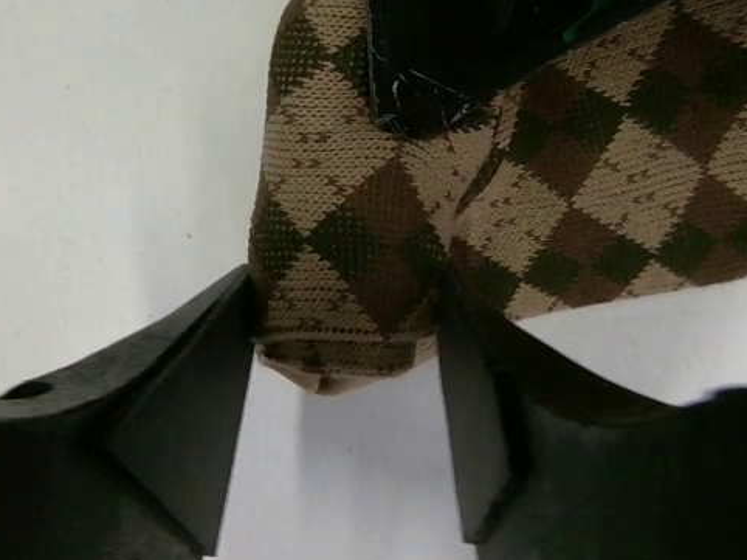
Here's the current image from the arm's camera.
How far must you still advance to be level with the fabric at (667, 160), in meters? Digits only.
0.018
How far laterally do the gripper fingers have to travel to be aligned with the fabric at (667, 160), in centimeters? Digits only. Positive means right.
+7.5
